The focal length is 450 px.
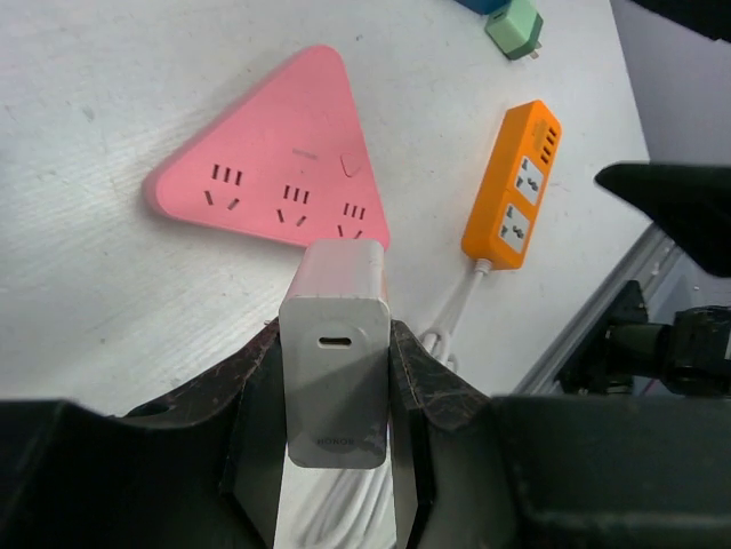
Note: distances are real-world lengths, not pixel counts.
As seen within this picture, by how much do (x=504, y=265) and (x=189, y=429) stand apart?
1.200ft

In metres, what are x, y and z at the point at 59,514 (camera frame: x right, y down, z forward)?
(-0.026, 0.021, 0.039)

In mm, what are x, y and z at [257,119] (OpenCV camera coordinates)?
(-54, -86, 242)

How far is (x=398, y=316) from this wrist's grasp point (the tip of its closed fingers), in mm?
206

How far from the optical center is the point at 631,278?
0.573 m

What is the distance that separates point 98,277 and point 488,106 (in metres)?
0.352

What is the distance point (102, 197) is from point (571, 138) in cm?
47.1

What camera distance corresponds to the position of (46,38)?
22.0cm

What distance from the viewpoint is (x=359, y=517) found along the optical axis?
28.7 centimetres

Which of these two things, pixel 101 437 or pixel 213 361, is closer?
pixel 101 437

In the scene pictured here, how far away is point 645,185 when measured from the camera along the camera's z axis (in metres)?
0.166

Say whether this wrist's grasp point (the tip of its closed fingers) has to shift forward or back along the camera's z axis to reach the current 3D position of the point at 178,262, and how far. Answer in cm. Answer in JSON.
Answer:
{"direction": "forward", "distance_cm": 10.7}

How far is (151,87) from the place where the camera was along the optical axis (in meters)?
0.248

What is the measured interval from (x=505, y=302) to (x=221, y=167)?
0.299 metres

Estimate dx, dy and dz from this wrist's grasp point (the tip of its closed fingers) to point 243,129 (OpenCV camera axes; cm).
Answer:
(-5.5, -9.6, 8.9)

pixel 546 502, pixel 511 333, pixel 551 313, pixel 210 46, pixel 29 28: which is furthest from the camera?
pixel 551 313

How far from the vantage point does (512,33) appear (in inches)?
15.84

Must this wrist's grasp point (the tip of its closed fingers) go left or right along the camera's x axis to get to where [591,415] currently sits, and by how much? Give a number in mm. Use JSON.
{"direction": "right", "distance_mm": 23}

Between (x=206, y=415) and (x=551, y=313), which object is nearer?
(x=206, y=415)

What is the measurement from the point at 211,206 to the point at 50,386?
12.0 centimetres

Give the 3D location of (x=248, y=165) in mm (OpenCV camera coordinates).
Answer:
(-59, -62, 243)

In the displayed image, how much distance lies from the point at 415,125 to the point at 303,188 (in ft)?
0.474

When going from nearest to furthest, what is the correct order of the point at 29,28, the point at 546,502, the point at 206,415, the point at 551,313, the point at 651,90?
1. the point at 546,502
2. the point at 206,415
3. the point at 29,28
4. the point at 551,313
5. the point at 651,90

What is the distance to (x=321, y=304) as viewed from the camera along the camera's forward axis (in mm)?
114

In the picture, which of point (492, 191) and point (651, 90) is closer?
point (492, 191)

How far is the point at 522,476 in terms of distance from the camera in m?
0.032

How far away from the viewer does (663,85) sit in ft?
1.942
